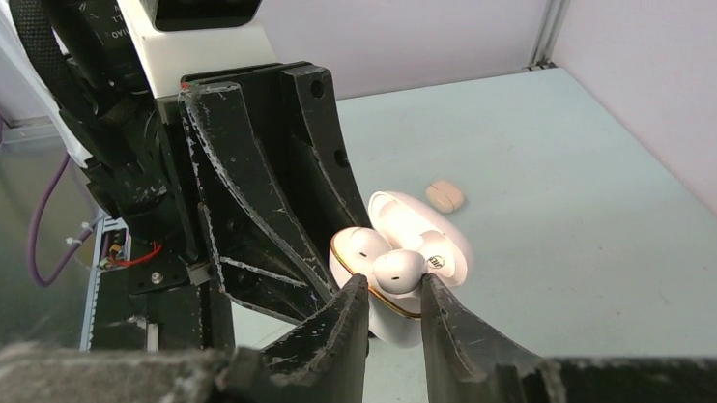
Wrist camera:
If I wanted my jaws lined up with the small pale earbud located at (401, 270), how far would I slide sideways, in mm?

3 millimetres to the right

